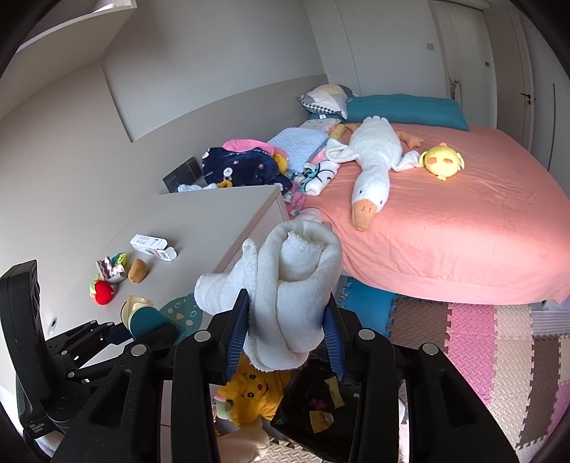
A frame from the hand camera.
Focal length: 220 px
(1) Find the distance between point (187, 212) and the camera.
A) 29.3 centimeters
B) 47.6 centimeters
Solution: B
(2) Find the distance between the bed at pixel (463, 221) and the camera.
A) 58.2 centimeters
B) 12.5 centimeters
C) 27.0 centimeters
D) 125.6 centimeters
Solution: A
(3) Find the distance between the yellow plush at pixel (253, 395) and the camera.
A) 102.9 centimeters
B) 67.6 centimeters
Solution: B
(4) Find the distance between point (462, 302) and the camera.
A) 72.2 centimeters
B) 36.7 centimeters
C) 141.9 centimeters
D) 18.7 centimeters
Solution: A
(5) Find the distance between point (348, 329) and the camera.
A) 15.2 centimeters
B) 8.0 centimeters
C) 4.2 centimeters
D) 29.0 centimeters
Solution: B
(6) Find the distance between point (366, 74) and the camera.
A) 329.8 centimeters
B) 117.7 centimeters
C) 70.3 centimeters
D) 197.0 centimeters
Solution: D
